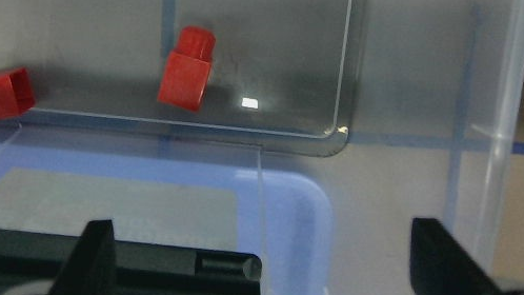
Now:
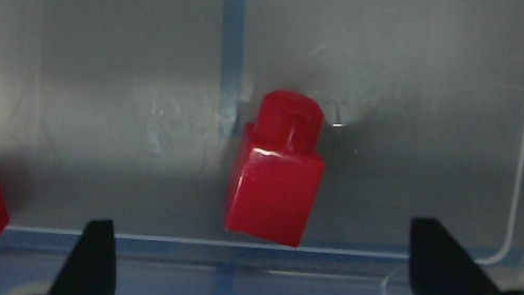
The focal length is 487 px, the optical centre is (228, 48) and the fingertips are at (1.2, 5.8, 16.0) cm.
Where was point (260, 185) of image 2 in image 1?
[177, 75]
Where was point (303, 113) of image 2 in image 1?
[203, 37]
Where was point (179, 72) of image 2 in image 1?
[136, 15]
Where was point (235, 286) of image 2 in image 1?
[170, 147]
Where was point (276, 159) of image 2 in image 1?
[186, 60]
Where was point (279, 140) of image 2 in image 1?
[189, 51]
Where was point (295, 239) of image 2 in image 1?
[196, 105]
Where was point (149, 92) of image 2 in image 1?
[119, 27]
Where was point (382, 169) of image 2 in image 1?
[257, 76]
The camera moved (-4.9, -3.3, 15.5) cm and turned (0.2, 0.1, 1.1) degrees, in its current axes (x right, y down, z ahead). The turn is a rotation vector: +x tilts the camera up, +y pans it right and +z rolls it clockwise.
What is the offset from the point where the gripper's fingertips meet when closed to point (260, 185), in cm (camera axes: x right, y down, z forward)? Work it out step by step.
In image 1: (177, 75)
Lens distortion: small
Corrected for the turn = (177, 75) rotated by (-0.2, -0.1, -1.1) degrees = (177, 78)
Disparity in y = 78 - 185 = -107 px
Pixels from centre = 78 - 48 = 30 px
Depth = (focal length * move down - pixels from centre * move ahead) / disparity = (487 * (-3.3) - 30 * 15.5) / (-107) = (-1607.1 - 465) / (-107) = -2072.1 / (-107) = 19.4 cm
Right of the camera = (x - centre x) * depth / focal length = (260 - 228) * 19.4 / 487 = 1.3 cm
Down from the camera = (y - centre y) * depth / focal length = (185 - 48) * 19.4 / 487 = 5.5 cm
Offset = (right, down, depth) - fingertips = (1.3, 5.5, 19.4) - (1.2, 5.8, 16.0) = (0.1, -0.3, 3.4) cm
Would closing now pinch that exact spot? no
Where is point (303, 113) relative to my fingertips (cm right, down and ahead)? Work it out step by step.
In image 1: (203, 37)
Lens distortion: small
Corrected for the turn = (203, 37) rotated by (-0.2, -0.1, -1.1) degrees = (202, 39)
Disparity in x = 202 - 303 = -101 px
Pixels from centre = 202 - 228 = -26 px
Depth = (focal length * move right - pixels from centre * move ahead) / disparity = (487 * (-4.9) - (-26) * 15.5) / (-101) = (-2386.3 - (-403)) / (-101) = -1983.3 / (-101) = 19.6 cm
Right of the camera = (x - centre x) * depth / focal length = (303 - 228) * 19.6 / 487 = 3.0 cm
Down from the camera = (y - centre y) * depth / focal length = (113 - 48) * 19.6 / 487 = 2.6 cm
Offset = (right, down, depth) - fingertips = (3.0, 2.6, 19.6) - (1.2, 5.8, 16.0) = (1.8, -3.2, 3.6) cm
Would closing now pinch that exact spot? no
